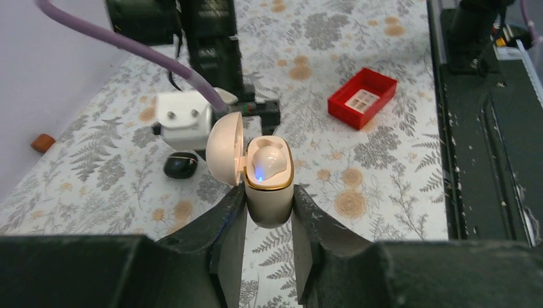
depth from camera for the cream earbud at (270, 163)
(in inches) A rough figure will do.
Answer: 5 in.
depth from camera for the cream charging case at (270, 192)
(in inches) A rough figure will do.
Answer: 5 in.
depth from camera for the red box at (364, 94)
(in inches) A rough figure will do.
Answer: 19 in.
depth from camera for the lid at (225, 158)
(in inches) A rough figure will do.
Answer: 4 in.
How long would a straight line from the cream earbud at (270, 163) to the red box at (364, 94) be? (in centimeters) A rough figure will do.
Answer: 40 cm.
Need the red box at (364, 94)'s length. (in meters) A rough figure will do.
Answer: 0.11 m.
